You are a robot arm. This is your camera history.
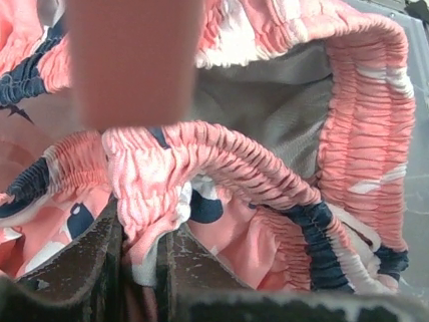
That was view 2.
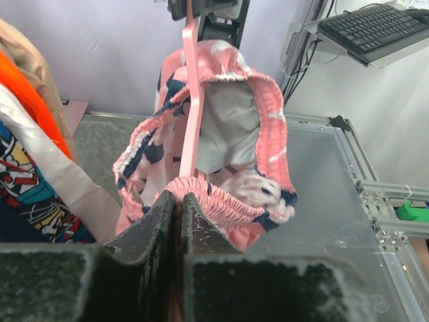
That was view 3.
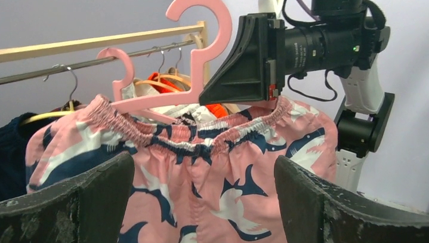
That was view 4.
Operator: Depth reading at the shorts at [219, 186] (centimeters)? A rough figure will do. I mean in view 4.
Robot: Approximately 36 cm.
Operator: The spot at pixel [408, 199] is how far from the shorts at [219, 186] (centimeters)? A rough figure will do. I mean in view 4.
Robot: Approximately 83 cm.
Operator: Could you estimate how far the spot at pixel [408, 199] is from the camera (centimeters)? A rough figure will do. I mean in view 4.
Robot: 85 cm, roughly.
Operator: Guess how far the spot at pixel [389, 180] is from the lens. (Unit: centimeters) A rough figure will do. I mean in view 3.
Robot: Its depth is about 158 cm.
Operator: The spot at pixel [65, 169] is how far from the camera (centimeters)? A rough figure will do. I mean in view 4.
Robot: That's 29 cm.
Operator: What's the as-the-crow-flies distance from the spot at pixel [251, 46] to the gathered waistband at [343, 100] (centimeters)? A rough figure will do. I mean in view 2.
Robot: Looks like 5 cm.
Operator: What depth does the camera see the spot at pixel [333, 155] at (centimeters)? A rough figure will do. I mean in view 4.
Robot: Roughly 38 cm from the viewpoint.
